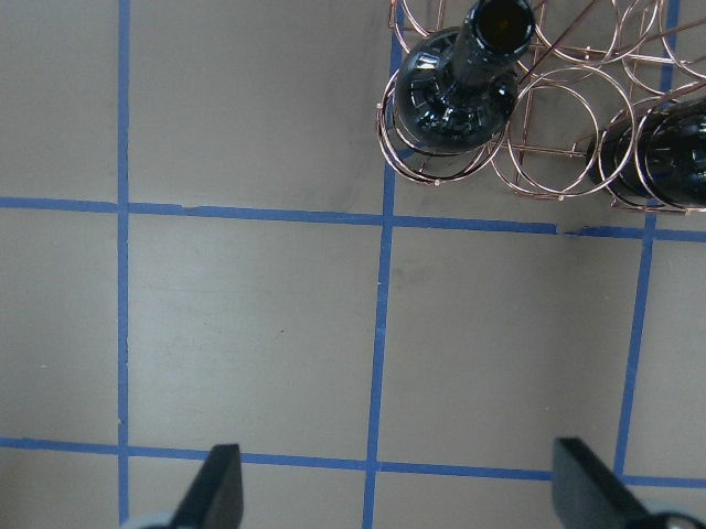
In its own camera frame, must the tool tip rise or drop to point straight at the basket at (563, 132)? Answer in a sentence.
In the wrist camera image, pointing straight at the basket at (563, 132) requires the gripper to move up.
Please estimate how far the basket at (563, 132) lies ahead of the gripper tips along its pointing axis. Answer in inches. Answer in a sentence.
Looking down the gripper's axis, the fingertips are behind the basket at (563, 132) by 12.3 inches.
Which way to the basket at (563, 132) from the tool tip, left or right? Answer in a sentence.
To line up with the basket at (563, 132), the gripper must shift right.
